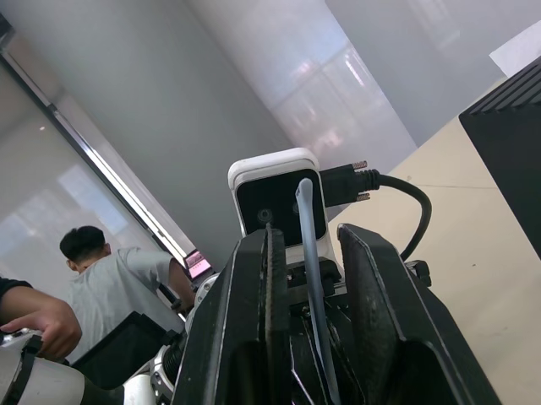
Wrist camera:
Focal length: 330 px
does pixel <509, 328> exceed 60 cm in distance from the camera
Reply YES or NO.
NO

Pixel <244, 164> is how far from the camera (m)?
0.16 m

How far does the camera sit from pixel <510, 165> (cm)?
18 cm

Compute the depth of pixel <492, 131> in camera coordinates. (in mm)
174 mm

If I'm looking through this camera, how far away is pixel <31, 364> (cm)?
28 cm

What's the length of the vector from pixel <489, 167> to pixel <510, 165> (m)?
0.01 m

